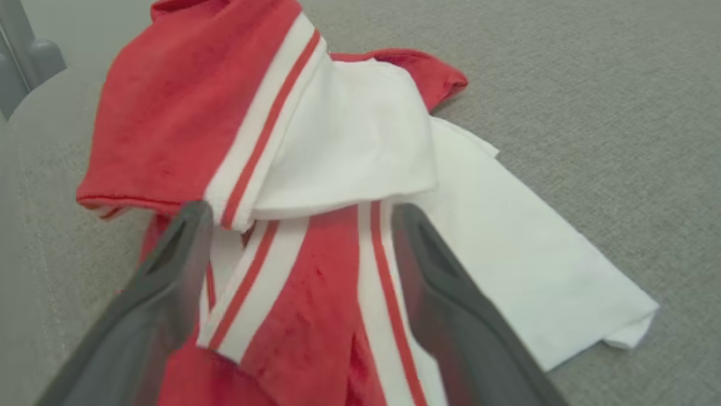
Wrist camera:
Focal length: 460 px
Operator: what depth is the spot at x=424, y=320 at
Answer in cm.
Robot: 8.9 centimetres.
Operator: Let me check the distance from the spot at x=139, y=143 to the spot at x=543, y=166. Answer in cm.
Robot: 18.4 centimetres.
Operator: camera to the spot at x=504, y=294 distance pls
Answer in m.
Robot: 0.177 metres.
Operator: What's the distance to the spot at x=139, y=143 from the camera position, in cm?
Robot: 14.7 centimetres.
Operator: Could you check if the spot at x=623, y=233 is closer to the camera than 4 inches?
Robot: No.
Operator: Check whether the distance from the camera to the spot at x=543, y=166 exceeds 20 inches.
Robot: No.
